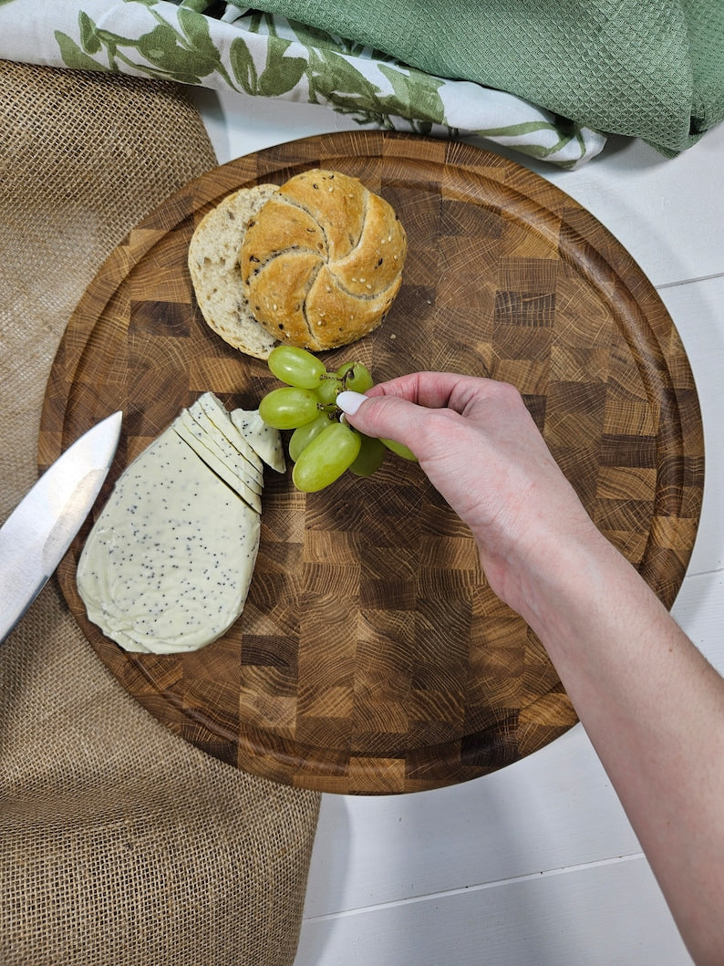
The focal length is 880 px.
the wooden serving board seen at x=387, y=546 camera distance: 19.9 in
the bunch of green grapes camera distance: 17.9 in
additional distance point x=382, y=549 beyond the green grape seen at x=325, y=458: 3.3 in
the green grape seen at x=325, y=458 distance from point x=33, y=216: 9.4 in
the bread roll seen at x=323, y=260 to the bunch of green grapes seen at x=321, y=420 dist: 3.4 in
